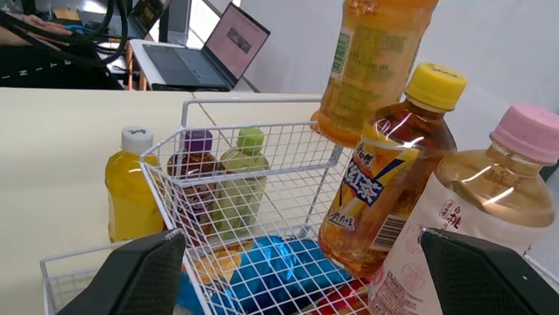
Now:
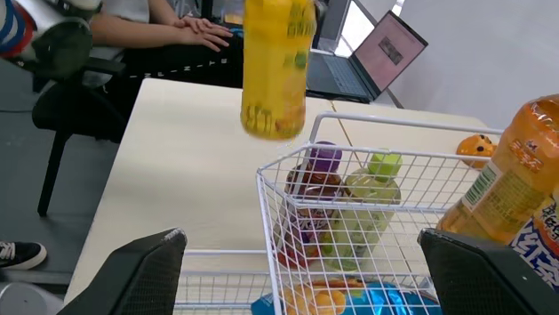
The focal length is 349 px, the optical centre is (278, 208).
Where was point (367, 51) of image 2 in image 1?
[217, 42]
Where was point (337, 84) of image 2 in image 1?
[195, 77]
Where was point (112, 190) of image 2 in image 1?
out of view
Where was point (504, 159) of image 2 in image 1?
[330, 117]
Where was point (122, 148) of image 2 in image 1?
out of view
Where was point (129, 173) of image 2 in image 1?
out of view
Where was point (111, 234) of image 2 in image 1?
out of view
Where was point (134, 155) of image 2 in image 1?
out of view
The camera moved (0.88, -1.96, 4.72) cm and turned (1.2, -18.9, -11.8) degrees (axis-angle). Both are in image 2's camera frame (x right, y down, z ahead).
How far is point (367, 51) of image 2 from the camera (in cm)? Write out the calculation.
In image 1: (217, 42)
Lens distortion: small
Without the rotation = (217, 42) rotated by (-1.2, 18.9, 11.8) degrees = (367, 52)
Shift in y = 52 − 51 = 1 px, too small to triangulate
Estimated depth ≈ 118.0 cm
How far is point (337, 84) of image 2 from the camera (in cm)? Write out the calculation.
In image 1: (195, 77)
Lens distortion: small
Without the rotation = (195, 77) rotated by (-1.2, 18.9, 11.8) degrees = (338, 84)
Shift in x = 338 − 337 = 1 px, too small to triangulate
Estimated depth ≈ 106.8 cm
